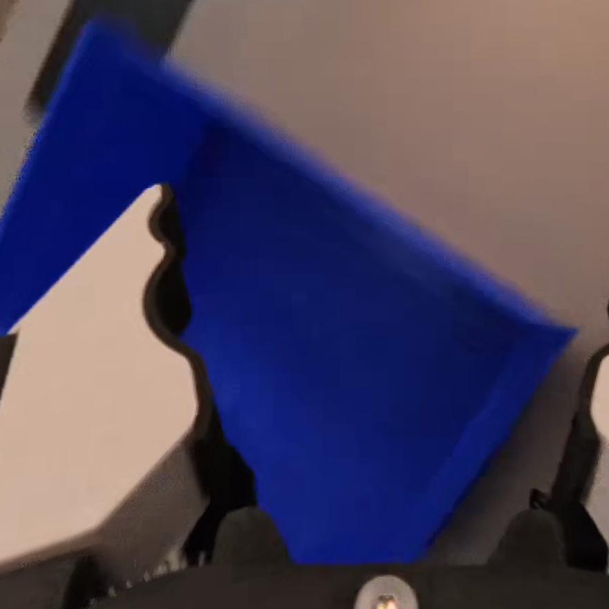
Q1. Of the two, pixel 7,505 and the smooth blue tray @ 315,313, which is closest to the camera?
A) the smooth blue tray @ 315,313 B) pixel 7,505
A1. B

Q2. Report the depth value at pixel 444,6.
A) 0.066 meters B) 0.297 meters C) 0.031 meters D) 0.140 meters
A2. B

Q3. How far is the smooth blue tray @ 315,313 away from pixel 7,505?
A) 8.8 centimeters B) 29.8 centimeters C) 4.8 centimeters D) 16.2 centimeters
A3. B

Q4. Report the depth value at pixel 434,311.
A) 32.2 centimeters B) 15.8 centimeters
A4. A

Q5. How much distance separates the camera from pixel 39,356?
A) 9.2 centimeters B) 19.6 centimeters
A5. A

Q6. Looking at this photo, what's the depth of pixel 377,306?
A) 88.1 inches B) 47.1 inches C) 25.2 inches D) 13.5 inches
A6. D

